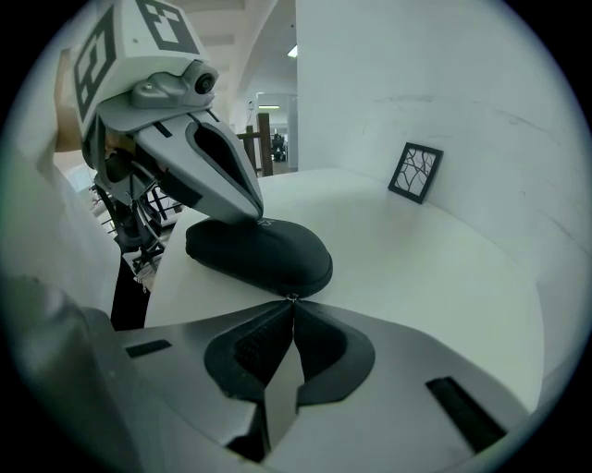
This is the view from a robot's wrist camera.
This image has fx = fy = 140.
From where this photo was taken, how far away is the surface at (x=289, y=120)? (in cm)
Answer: 382.9
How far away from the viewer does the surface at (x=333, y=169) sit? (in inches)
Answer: 22.5
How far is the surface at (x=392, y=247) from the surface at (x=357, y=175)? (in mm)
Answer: 394
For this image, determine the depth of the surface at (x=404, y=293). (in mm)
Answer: 122
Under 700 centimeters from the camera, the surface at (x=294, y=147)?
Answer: yes
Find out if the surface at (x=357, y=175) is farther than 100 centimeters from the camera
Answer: no
